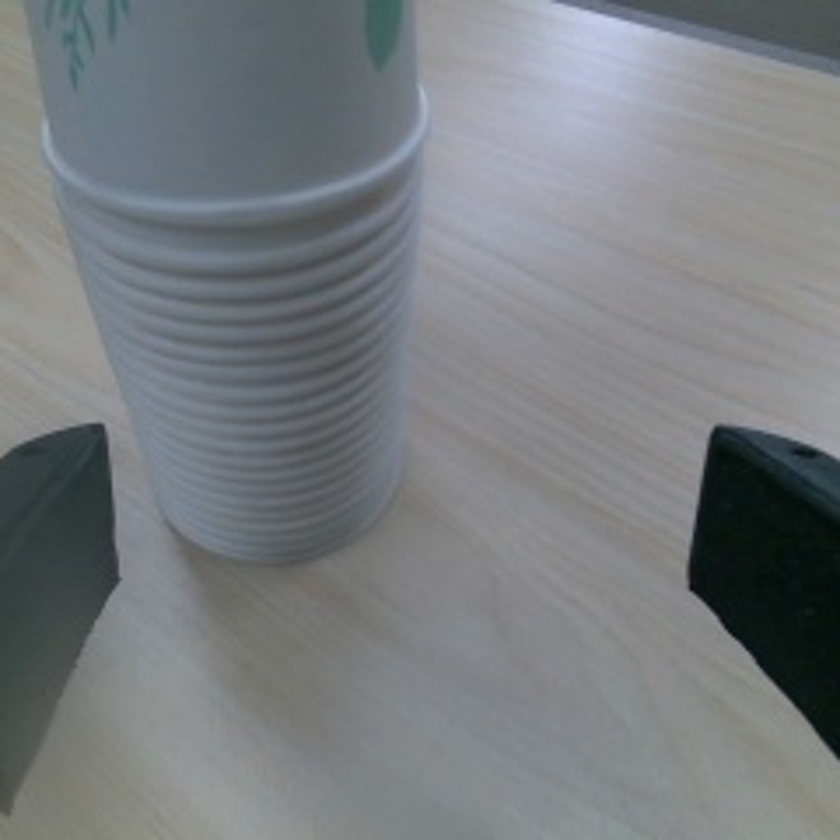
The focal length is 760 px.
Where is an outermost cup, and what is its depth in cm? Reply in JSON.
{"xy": [222, 68], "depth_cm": 10.9}
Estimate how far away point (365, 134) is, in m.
0.126
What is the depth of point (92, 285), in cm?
14.9
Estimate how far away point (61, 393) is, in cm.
24.6
